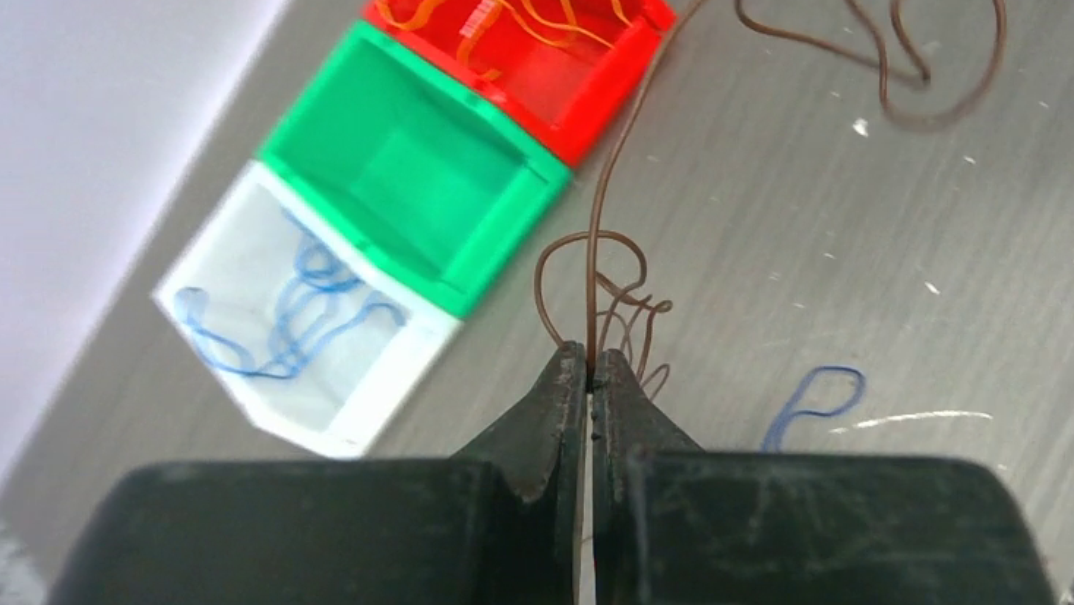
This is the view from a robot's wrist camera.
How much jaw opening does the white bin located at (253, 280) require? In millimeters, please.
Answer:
I'd put it at 120 millimeters.
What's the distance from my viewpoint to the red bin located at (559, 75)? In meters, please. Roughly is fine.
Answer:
It's roughly 0.46 meters from the lens.
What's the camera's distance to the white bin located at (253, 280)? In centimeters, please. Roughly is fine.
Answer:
Somewhere near 48 centimeters.
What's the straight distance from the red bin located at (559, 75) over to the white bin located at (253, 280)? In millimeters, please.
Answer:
roughly 278 millimeters
